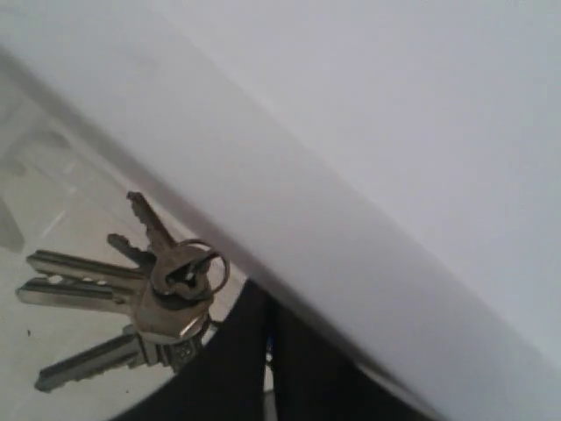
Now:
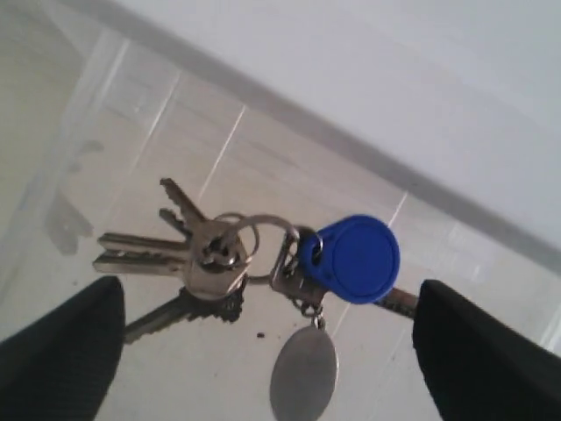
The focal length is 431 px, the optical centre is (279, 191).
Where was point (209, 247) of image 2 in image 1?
moved
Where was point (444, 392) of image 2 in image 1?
on the gripper
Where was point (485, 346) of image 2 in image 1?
on the gripper
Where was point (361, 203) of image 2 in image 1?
hidden
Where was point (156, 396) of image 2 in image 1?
out of view
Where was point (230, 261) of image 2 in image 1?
moved
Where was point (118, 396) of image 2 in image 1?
out of view
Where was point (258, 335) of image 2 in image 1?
out of view
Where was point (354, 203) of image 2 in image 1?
hidden
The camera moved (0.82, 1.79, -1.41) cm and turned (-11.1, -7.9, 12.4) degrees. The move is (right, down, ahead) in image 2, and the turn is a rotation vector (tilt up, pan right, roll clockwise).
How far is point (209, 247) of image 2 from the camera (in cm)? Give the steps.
In image 1: it moved, so can't triangulate
Depth by eye ≈ 14.8 cm
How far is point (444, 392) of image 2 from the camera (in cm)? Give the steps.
In image 1: it moves with the camera, so can't triangulate
Depth by eye ≈ 10.3 cm
